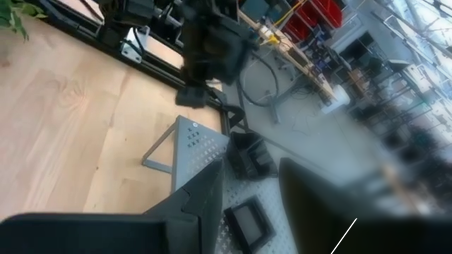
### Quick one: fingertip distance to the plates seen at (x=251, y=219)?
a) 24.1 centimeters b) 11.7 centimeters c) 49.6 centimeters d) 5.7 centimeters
a) 24.1 centimeters

